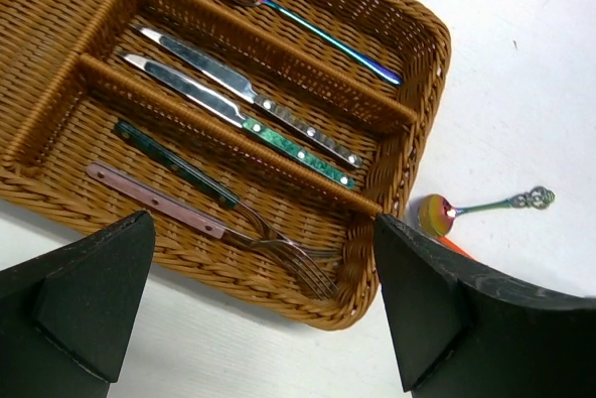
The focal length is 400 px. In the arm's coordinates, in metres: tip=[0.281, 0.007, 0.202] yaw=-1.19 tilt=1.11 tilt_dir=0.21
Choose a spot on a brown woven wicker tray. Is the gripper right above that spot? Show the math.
Brown woven wicker tray: pixel (410, 143)
Going straight down, the gripper lands at: (198, 239)
Error right in the image: about 0.166 m
Error up in the image: about 0.080 m
Image right, in the arm's axes = (cos(yaw), sin(yaw)) = (cos(-1.19), sin(-1.19)) = (0.372, -0.928)
Image up, in the arm's axes = (-sin(yaw), cos(yaw)) = (0.928, 0.372)
Move = error right * image right + error up * image up = 0.166 * (0.372, -0.928) + 0.080 * (0.928, 0.372) = (0.136, -0.124) m
Goal = tip + move = (0.281, 0.007) + (0.136, -0.124) = (0.417, -0.117) m
Length of the move = sqrt(0.136^2 + (-0.124)^2) = 0.184 m
Lined up (within 0.02 m)? 0.184 >= 0.02, so no
